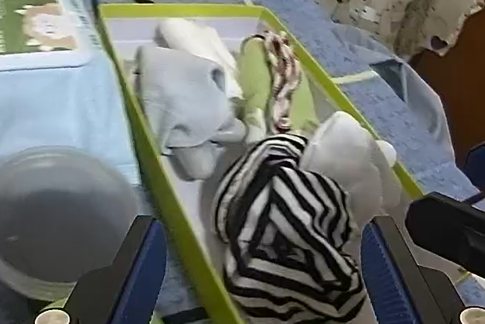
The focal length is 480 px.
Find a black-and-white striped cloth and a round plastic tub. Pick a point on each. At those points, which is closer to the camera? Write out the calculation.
Black-and-white striped cloth: at (285, 229), depth ≈ 22.2 cm
Round plastic tub: at (53, 215), depth ≈ 17.6 cm
Depths: 17.6 < 22.2
Answer: round plastic tub
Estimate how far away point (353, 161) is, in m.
0.265
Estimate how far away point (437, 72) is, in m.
1.102
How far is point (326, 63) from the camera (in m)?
0.445
